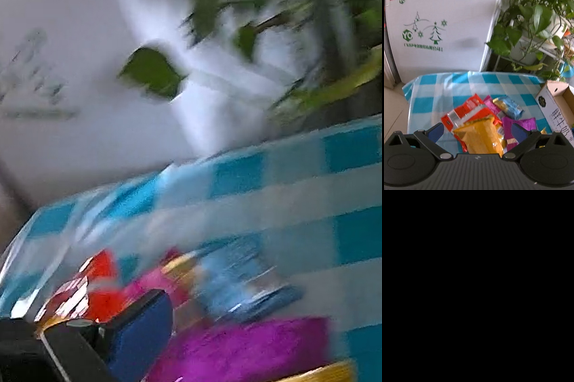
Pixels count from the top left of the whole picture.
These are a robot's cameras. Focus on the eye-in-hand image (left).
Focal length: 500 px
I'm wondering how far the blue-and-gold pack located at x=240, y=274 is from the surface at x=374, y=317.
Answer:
~9.5 cm.
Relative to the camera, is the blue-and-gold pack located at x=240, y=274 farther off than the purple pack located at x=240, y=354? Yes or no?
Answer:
Yes.
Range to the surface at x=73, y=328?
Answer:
~9.6 cm.
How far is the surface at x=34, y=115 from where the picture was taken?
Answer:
~63.5 cm.
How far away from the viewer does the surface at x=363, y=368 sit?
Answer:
~27.3 cm.
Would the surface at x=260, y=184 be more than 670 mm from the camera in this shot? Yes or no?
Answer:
No.
